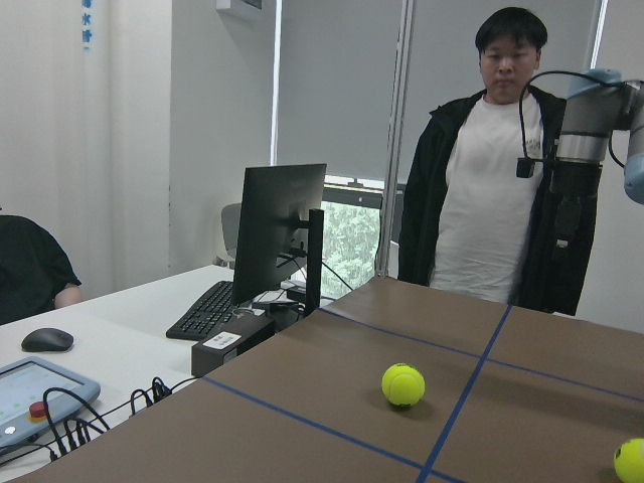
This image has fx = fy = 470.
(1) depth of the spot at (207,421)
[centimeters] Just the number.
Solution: 70.2
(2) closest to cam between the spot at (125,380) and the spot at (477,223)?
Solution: spot at (125,380)
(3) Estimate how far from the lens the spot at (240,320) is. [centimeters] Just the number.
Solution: 119.3
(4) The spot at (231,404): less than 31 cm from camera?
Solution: No
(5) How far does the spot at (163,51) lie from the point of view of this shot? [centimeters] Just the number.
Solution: 219.3
